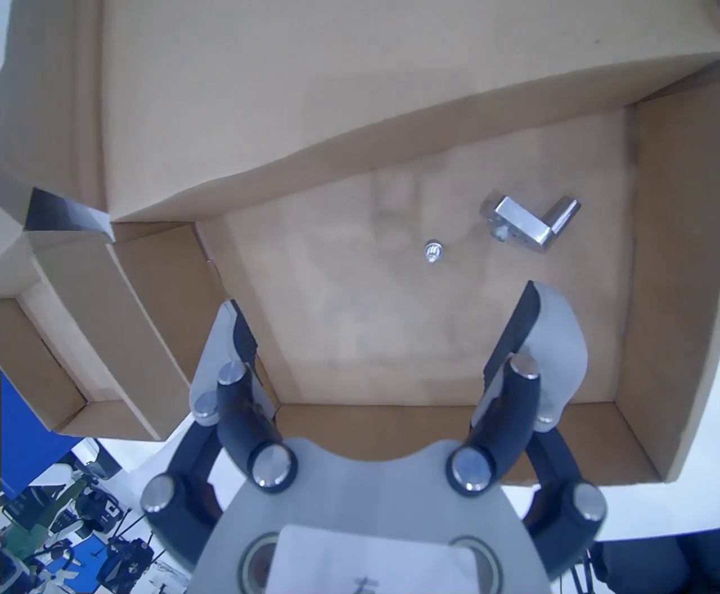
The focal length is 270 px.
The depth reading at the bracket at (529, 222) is 145 mm.
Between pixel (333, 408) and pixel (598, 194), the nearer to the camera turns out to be pixel (598, 194).
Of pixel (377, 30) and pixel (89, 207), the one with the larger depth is pixel (89, 207).
